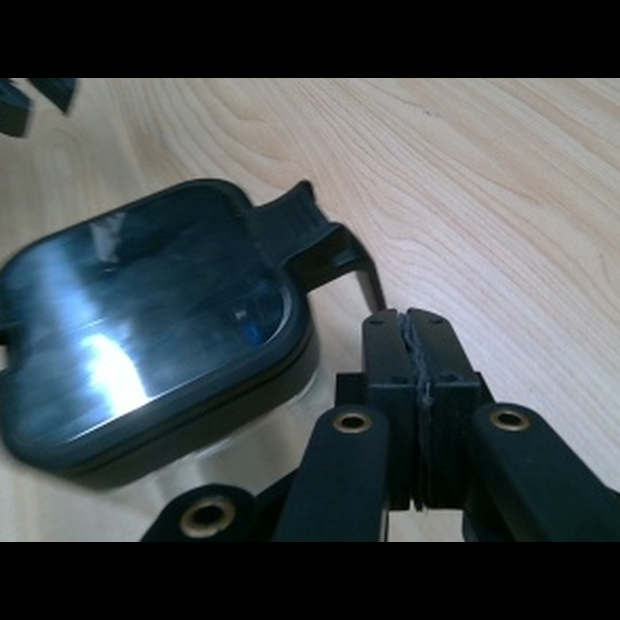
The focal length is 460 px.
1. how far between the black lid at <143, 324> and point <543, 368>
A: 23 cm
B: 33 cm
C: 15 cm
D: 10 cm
C
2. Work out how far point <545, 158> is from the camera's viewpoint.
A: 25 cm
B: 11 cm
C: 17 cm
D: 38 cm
A
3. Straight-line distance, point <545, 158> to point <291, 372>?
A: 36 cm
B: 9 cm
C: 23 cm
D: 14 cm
C
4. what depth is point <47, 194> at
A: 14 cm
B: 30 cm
B
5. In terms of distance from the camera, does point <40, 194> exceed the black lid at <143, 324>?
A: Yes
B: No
A
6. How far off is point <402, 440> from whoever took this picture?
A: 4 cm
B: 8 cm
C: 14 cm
B
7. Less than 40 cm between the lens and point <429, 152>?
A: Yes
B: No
A
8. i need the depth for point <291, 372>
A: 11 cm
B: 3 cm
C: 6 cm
A
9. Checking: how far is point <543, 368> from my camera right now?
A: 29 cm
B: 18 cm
B
